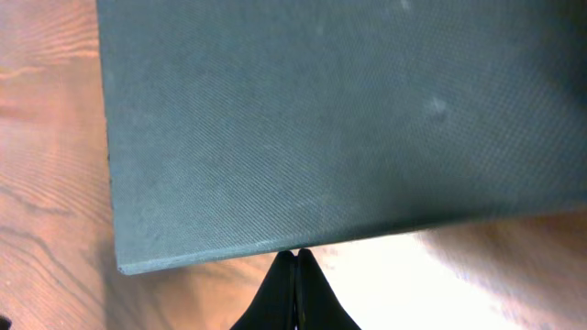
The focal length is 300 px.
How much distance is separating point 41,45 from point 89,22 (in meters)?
0.147

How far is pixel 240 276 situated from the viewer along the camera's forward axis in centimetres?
19.9

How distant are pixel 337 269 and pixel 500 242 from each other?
0.077 meters

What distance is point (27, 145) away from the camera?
433 mm

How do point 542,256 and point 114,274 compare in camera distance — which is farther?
point 114,274

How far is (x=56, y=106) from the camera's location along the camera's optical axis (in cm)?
38.3

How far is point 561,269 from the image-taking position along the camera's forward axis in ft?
0.371

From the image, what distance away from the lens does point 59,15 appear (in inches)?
15.64

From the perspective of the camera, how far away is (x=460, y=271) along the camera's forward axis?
0.428 feet

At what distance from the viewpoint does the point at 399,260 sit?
0.145 meters

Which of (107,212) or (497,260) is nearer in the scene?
(497,260)

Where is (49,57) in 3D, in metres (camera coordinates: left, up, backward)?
(0.332, 0.147, -0.406)

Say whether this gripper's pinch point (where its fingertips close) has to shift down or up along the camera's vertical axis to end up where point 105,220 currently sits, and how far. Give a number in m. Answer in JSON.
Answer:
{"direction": "down", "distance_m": 0.023}

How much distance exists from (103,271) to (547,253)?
347 millimetres

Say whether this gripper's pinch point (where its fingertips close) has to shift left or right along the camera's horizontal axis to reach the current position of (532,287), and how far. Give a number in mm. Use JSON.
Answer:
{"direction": "right", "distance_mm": 96}

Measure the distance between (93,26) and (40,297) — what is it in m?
0.341

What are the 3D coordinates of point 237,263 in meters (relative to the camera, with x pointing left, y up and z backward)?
(0.036, -0.068, -0.201)

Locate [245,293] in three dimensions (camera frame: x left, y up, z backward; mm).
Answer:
(30, -86, -196)

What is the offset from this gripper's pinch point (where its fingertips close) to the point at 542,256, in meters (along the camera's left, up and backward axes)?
(-0.099, -0.002, -0.021)

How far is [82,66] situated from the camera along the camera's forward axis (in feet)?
1.148

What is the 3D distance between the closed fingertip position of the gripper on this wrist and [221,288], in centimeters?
13.4

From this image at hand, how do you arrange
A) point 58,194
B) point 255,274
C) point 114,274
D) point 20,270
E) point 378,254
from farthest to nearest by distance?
point 20,270
point 58,194
point 114,274
point 255,274
point 378,254

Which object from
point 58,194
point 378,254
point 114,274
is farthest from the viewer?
point 58,194

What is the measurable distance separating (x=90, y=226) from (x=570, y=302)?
1.240ft

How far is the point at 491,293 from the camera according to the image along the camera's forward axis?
4.89 inches

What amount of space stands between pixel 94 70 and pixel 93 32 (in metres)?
0.047

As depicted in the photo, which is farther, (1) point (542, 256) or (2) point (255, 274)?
(2) point (255, 274)
